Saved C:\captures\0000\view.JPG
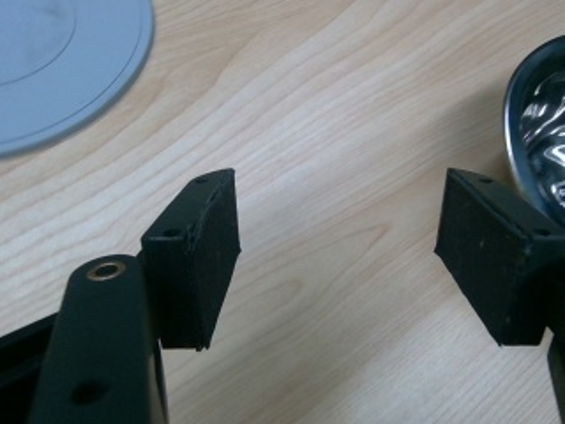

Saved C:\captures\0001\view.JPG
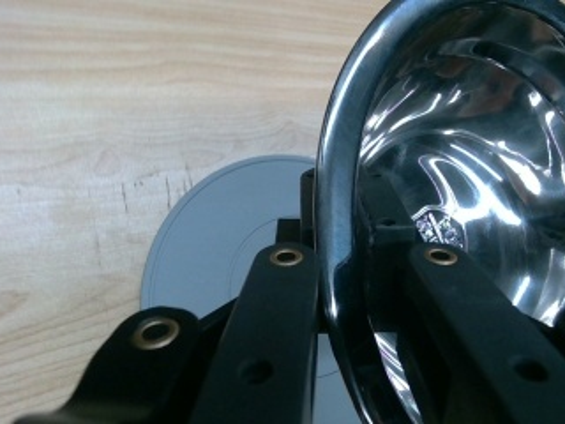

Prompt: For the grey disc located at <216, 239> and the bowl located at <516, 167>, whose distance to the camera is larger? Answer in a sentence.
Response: The grey disc is farther.

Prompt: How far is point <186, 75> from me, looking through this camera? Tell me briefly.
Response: 23.1 centimeters from the camera.

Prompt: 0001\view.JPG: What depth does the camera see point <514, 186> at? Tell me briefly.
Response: Estimated at 15.7 centimeters.

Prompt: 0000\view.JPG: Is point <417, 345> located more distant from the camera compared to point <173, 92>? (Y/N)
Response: N

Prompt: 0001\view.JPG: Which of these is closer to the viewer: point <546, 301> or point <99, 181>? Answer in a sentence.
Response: It's point <546, 301>.

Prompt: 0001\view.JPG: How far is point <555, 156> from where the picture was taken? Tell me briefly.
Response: 15.2 centimeters from the camera.

